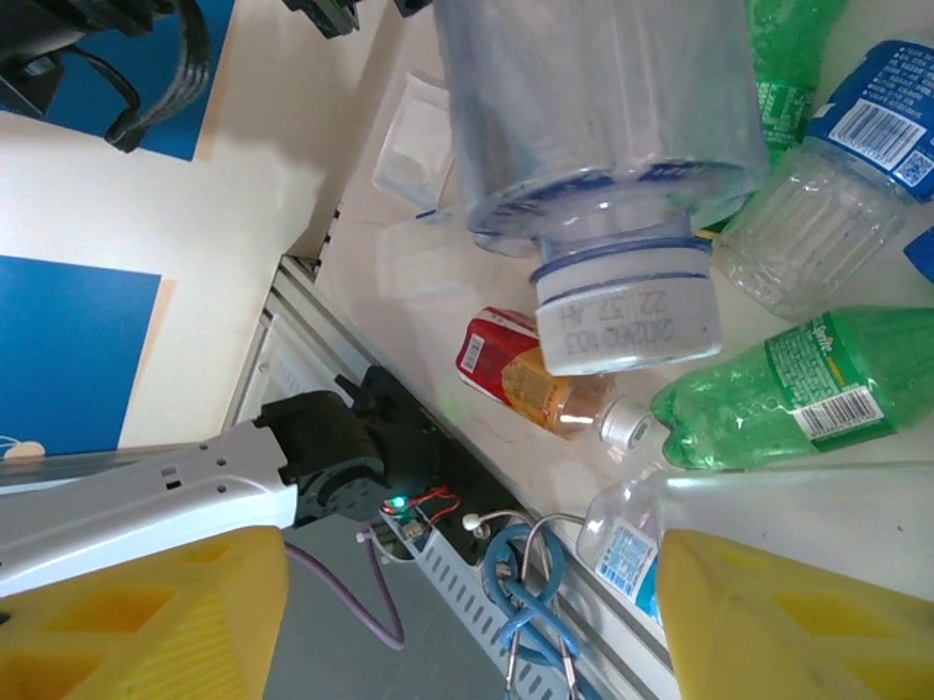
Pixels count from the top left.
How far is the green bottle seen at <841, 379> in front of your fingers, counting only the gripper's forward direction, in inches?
About 5.8 in
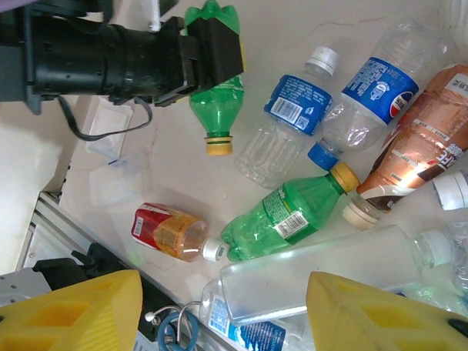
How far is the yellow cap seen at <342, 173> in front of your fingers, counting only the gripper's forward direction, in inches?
About 8.1 in
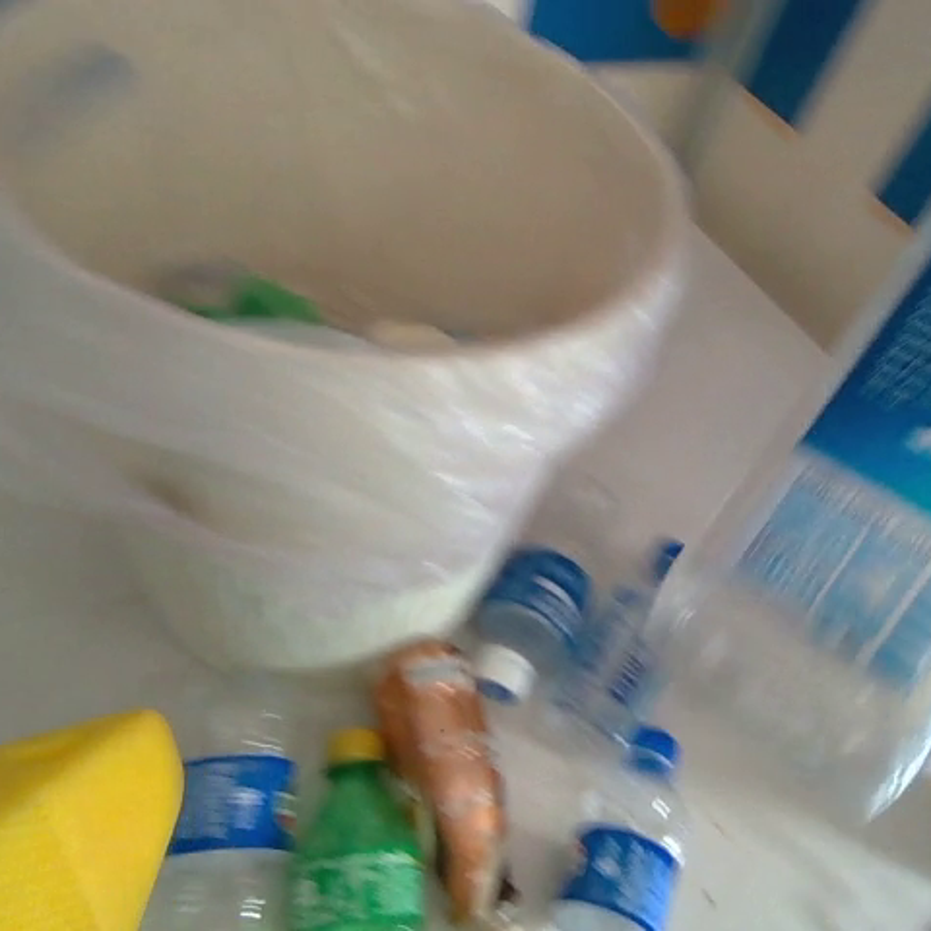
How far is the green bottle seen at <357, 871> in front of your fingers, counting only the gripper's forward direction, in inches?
About 6.3 in
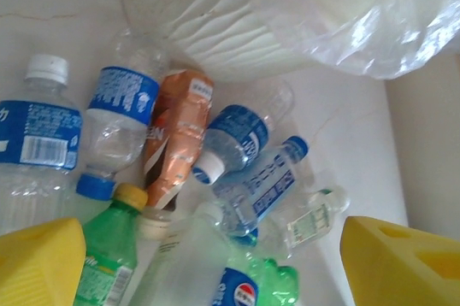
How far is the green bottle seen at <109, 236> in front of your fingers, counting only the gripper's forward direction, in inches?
About 5.2 in
